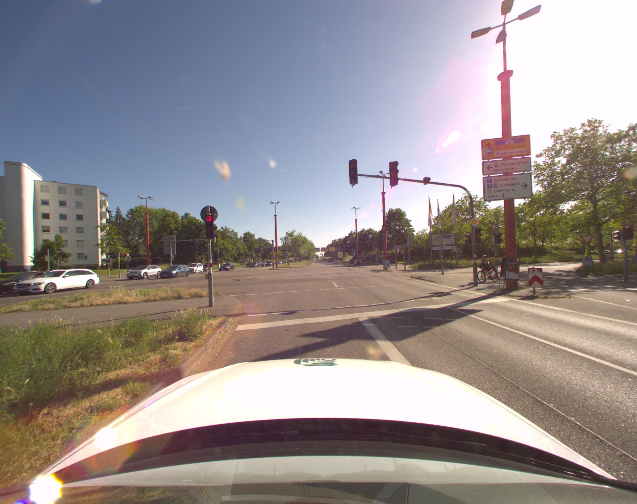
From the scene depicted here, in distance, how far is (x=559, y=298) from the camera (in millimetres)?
9671

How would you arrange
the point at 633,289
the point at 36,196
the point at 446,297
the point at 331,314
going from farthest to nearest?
the point at 36,196 > the point at 633,289 > the point at 446,297 > the point at 331,314

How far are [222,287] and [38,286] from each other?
456 inches

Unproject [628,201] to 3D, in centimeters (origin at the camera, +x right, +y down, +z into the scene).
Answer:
(2600, -417, 2281)

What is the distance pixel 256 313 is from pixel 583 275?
946 inches

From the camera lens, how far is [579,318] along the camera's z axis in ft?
21.6

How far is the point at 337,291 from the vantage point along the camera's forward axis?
12.8 metres

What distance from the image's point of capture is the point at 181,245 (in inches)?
2480

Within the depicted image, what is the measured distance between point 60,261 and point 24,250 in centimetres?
1192

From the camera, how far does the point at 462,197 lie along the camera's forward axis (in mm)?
40904

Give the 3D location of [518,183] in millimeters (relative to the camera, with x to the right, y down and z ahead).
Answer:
(9202, -3074, 12383)

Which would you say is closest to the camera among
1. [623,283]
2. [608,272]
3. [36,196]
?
[623,283]

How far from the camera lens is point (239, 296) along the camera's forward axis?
1142 cm

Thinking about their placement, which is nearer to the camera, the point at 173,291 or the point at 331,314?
the point at 331,314

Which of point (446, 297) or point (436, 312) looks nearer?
point (436, 312)

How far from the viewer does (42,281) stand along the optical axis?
52.0 feet

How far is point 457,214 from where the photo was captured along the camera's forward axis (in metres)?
39.7

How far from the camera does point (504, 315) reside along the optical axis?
694 centimetres

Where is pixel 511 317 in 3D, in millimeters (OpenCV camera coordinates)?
(4815, 1632, 6636)

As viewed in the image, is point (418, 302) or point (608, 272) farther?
point (608, 272)

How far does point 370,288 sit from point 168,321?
390 inches

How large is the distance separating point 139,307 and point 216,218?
13.7 feet

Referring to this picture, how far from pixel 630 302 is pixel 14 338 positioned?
49.1 ft
